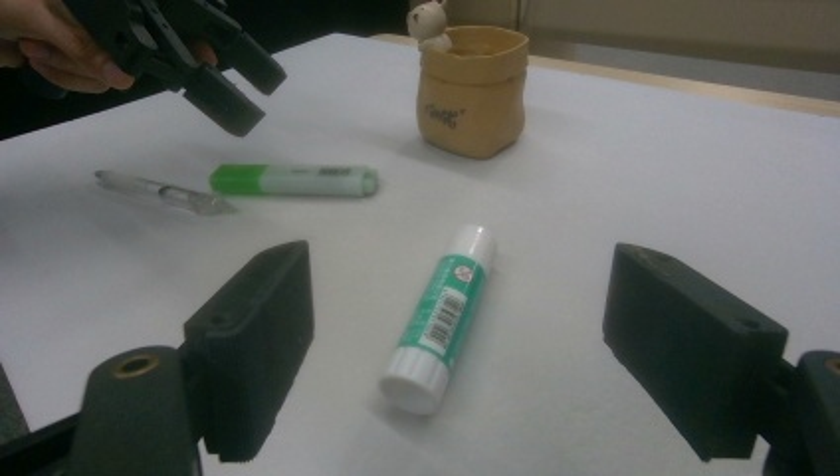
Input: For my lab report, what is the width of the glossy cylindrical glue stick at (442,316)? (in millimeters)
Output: 24 millimeters
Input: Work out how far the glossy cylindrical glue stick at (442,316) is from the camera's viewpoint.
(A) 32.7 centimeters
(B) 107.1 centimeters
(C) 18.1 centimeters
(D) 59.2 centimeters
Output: (C)
